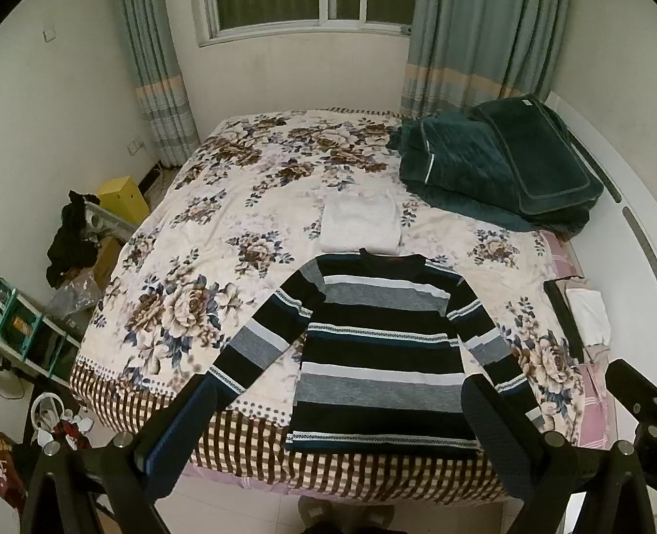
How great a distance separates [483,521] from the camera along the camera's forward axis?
0.75 m

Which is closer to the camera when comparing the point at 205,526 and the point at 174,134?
the point at 205,526

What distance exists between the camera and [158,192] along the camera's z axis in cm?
201.0

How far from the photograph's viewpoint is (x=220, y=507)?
82.9 centimetres

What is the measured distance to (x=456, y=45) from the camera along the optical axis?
3.980ft

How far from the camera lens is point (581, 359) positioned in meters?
0.69

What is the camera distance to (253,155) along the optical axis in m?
1.31

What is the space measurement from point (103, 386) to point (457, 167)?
1.42 metres

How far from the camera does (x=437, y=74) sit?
4.526ft

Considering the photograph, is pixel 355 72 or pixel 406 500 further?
pixel 355 72

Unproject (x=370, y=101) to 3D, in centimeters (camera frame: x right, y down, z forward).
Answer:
(25.8, -105.7, 169.0)

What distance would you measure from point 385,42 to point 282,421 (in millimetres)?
1896

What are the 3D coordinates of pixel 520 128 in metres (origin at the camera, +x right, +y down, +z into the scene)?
(0.810, -0.615, 0.990)

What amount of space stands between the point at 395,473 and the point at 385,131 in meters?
1.44

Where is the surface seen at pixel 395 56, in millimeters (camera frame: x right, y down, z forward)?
(376, -1262, 1426)

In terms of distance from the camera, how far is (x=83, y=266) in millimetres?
1239

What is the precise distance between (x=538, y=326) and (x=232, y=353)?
93.7cm

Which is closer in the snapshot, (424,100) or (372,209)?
(372,209)

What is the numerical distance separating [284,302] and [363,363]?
0.930 ft

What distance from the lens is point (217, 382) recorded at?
69.4cm

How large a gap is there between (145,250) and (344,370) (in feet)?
2.82

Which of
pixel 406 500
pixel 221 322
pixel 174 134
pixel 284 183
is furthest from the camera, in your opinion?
pixel 174 134

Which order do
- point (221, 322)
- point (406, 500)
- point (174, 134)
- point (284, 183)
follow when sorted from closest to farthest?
1. point (406, 500)
2. point (221, 322)
3. point (284, 183)
4. point (174, 134)
